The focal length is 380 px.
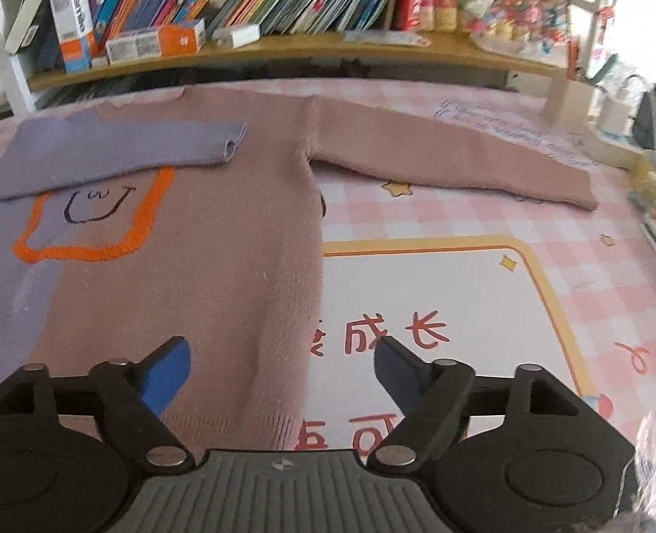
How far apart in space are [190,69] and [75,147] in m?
0.400

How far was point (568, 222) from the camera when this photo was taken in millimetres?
295

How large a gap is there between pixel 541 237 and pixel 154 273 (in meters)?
0.291

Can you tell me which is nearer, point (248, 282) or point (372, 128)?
point (248, 282)

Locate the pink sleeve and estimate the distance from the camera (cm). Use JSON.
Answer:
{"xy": [449, 153], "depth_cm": 34.4}

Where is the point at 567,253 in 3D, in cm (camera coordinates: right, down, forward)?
(19.2, -0.8, 27.0)

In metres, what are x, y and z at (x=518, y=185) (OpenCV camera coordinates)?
(0.171, -0.069, 0.313)

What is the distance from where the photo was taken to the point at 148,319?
21.2 centimetres

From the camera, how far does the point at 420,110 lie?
41.8 centimetres

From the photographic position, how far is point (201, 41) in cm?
46.4

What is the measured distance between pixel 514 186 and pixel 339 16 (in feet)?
1.245

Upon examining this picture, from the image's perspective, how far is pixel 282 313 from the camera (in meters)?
0.218

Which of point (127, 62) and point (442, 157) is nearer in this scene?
point (442, 157)

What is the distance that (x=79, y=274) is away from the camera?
23.2 centimetres

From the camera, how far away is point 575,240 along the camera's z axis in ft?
0.921

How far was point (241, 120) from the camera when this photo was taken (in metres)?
0.371

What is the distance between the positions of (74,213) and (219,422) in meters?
0.225

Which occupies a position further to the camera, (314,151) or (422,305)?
(314,151)

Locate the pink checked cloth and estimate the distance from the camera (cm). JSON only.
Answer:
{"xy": [476, 226], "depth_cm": 28.6}
